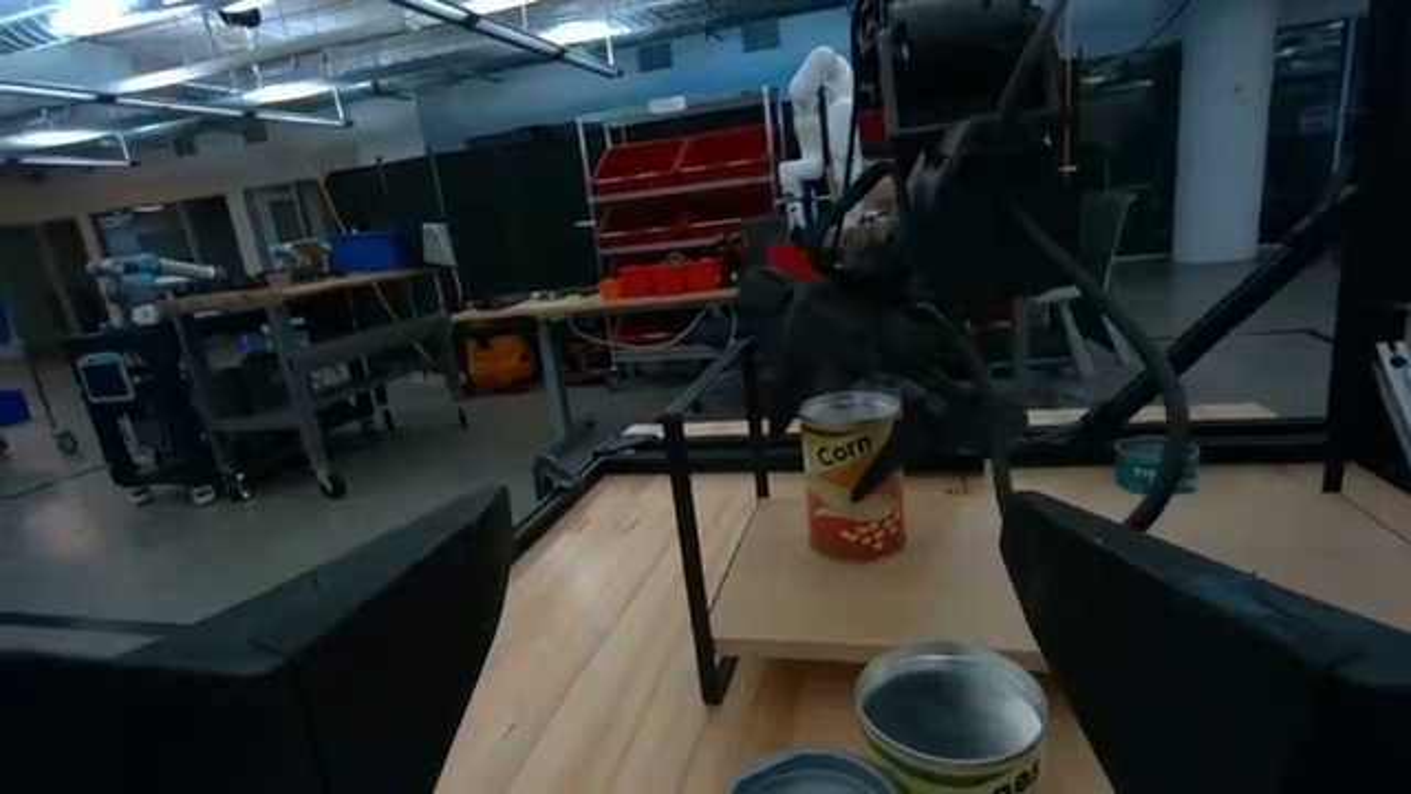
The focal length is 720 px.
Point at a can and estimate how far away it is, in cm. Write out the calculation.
Pixel: (953, 704)
Edge pixels: (860, 719), (1048, 719)
Size in the image = 1048 − 860 = 188 px
Real size ≈ 6.5 cm
Depth = focal length × real size ÷ size in the image = 720 × 6.5 ÷ 188 = 24.9 cm
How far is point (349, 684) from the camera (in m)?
0.064
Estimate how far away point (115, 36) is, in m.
4.430
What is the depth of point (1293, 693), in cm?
6.3
